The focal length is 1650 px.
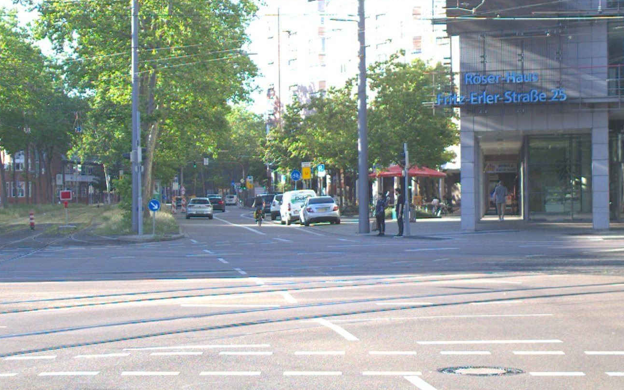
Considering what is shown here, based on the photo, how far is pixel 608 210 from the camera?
6296cm

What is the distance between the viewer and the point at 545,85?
209 ft

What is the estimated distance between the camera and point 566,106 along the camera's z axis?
63.5m

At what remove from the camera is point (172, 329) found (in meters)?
19.4

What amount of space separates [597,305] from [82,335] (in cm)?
735

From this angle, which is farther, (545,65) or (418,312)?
(545,65)

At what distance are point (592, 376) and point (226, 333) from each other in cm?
562

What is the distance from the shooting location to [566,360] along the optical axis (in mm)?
15432

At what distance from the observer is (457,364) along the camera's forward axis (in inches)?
597

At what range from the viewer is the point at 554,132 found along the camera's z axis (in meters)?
68.6

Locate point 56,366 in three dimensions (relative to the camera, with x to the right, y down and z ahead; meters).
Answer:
(-2.36, 1.57, 15.14)

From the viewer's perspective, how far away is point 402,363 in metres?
15.1

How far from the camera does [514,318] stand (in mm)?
19998

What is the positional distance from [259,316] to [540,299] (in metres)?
4.90

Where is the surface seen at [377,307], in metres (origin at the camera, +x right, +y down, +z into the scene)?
(0.90, 1.54, 22.71)

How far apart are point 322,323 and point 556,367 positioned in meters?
5.43

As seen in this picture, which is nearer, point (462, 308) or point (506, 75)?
point (462, 308)

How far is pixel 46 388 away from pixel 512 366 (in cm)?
432

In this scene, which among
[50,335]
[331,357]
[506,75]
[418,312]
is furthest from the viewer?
[506,75]

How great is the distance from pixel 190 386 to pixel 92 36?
5449 cm

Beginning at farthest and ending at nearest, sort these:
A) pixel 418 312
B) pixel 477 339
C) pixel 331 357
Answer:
1. pixel 418 312
2. pixel 477 339
3. pixel 331 357

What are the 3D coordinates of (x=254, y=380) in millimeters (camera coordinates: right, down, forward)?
(-482, 1547, 13836)

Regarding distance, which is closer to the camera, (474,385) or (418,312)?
(474,385)
